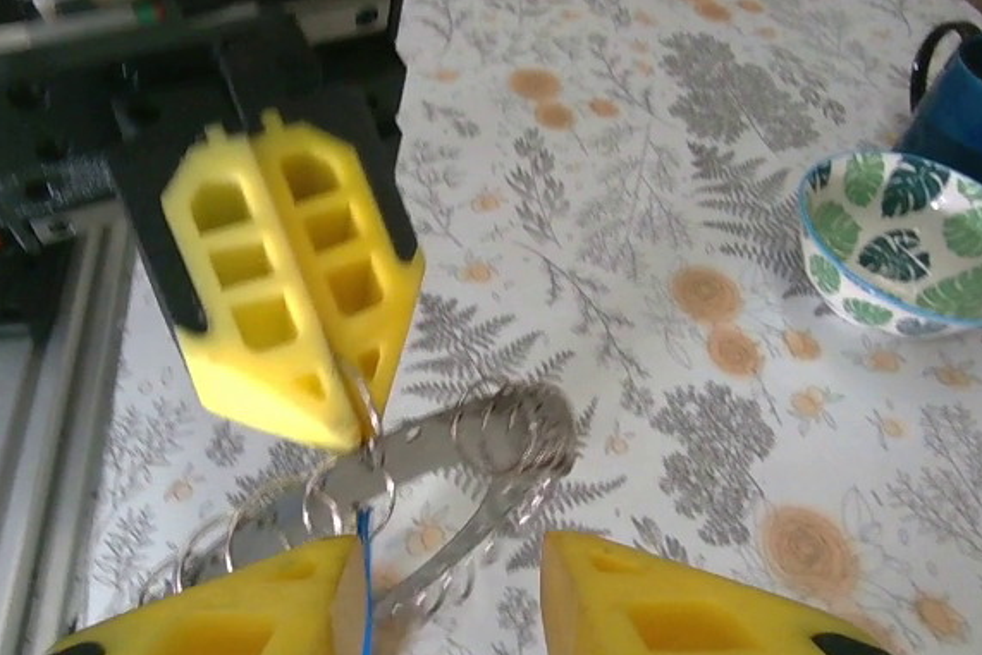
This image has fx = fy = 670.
Relative to where the hand is now, is the green-patterned bowl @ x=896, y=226 left or right? Reply in plain English. Answer: Easy: right.
From the camera, how far is the green-patterned bowl? Reply in plain English. Answer: Its depth is about 39.3 cm.
